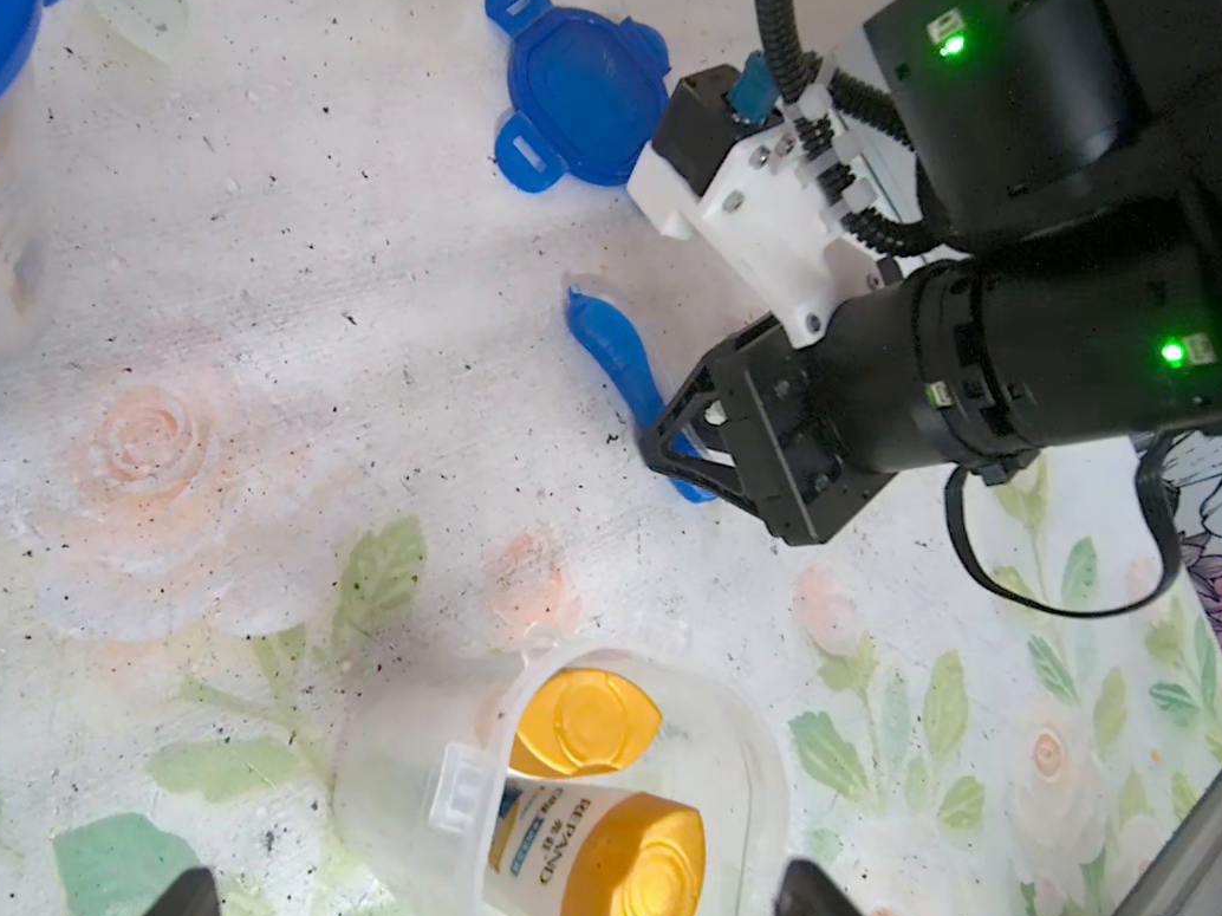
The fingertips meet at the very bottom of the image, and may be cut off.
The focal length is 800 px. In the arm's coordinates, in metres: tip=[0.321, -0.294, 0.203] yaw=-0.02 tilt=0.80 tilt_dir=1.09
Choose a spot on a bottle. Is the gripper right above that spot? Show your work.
Bottle: at (591, 720)
Where the gripper would land: (271, 757)
Gap right in the image: about 0.055 m
Gap up in the image: about 0.016 m
Image right, in the arm's axes = (cos(yaw), sin(yaw)) = (cos(-0.02), sin(-0.02)) = (1.000, -0.020)
Image up, in the arm's axes = (-sin(yaw), cos(yaw)) = (0.020, 1.000)
Move = gap right * image right + gap up * image up = 0.055 * (1.000, -0.020) + 0.016 * (0.020, 1.000) = (0.055, 0.015) m
Target = tip + move = (0.321, -0.294) + (0.055, 0.015) = (0.376, -0.279) m
Distance to move = sqrt(0.055^2 + 0.015^2) = 0.057 m
Lined up (within 0.02 m)? 0.057 >= 0.02, so no
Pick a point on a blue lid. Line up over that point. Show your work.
Blue lid: at (584, 65)
Where the gripper would land: (271, 757)
Gap right in the image: about 0.130 m
Gap up in the image: about 0.294 m
Image right, in the arm's axes = (cos(yaw), sin(yaw)) = (cos(-0.02), sin(-0.02)) = (1.000, -0.020)
Image up, in the arm's axes = (-sin(yaw), cos(yaw)) = (0.020, 1.000)
Move = gap right * image right + gap up * image up = 0.130 * (1.000, -0.020) + 0.294 * (0.020, 1.000) = (0.136, 0.291) m
Target = tip + move = (0.321, -0.294) + (0.136, 0.291) = (0.457, -0.003) m
Distance to move = sqrt(0.136^2 + 0.291^2) = 0.321 m
Lined up before the move (within 0.02 m)? 0.321 >= 0.02, so no
